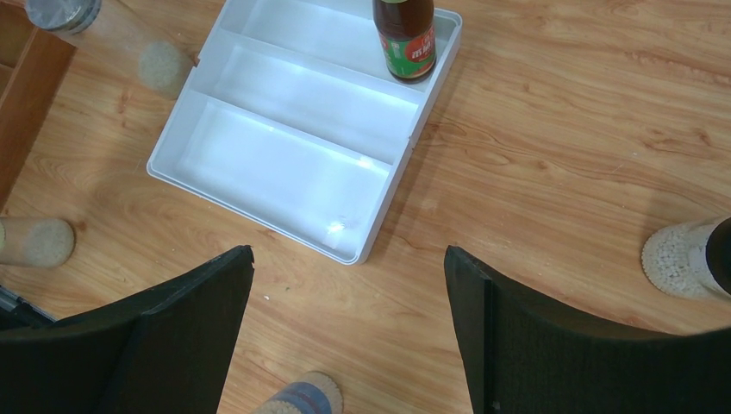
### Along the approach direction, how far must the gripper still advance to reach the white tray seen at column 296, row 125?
265 mm

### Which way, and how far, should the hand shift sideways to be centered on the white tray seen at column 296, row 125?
left: 71 mm

